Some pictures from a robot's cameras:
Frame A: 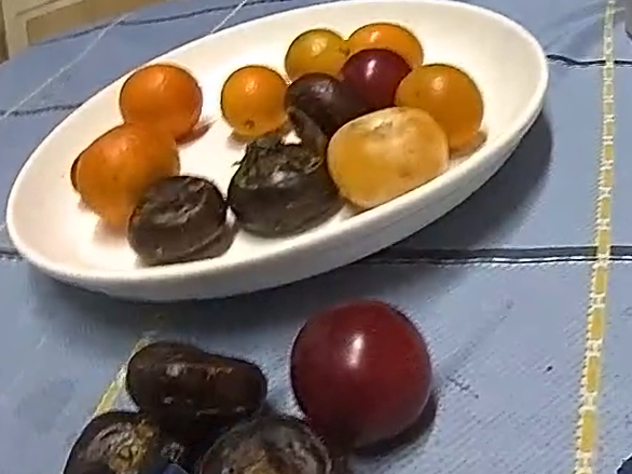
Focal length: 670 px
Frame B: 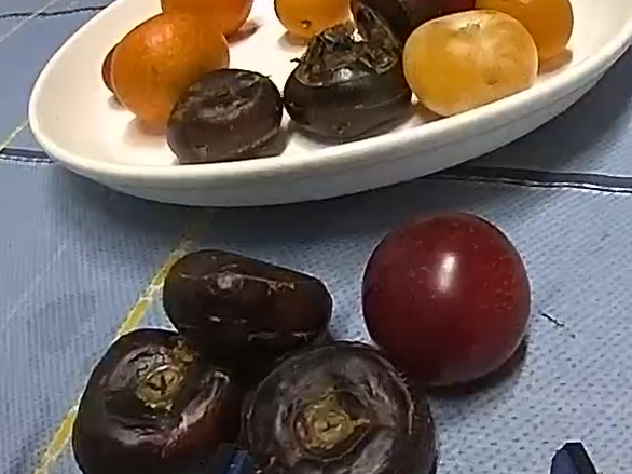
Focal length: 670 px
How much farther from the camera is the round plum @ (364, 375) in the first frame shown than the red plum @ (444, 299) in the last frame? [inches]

1.0 in.

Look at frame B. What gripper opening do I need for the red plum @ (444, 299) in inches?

1.5 in.

